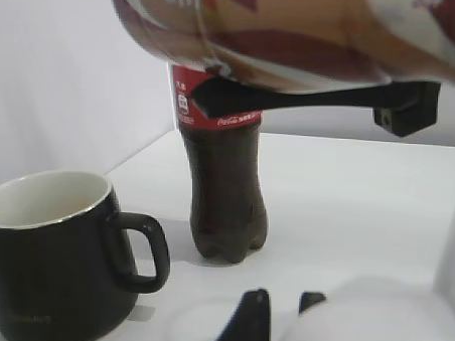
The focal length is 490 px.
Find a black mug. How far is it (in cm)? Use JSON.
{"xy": [45, 262], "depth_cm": 28.3}
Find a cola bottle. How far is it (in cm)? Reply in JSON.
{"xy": [222, 171], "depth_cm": 35.6}
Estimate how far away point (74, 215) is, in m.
0.286
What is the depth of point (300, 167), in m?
0.550
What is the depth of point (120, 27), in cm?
55.4
